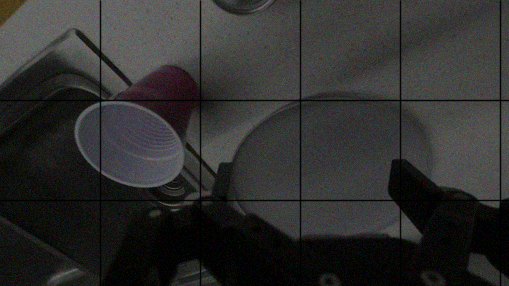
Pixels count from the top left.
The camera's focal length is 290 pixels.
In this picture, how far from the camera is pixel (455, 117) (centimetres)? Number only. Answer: 34.3
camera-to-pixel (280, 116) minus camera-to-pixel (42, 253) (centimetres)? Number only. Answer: -30.8
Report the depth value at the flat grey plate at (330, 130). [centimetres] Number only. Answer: 36.3
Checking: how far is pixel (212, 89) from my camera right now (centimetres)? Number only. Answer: 34.2
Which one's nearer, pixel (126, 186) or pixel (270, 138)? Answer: pixel (270, 138)
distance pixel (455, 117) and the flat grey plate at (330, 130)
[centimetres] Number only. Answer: 14.4
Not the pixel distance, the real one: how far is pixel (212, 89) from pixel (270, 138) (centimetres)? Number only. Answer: 9.7
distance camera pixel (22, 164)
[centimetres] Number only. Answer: 57.5
